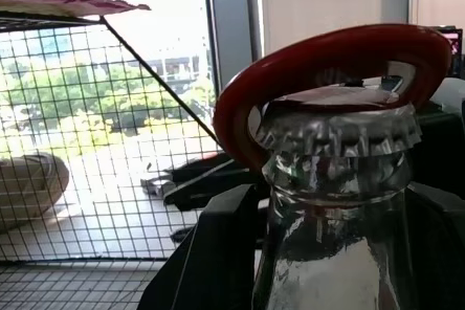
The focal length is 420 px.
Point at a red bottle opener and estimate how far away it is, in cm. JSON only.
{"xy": [361, 51], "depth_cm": 7.0}
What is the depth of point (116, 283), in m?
0.341
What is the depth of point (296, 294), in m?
0.084
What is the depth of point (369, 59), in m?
0.072
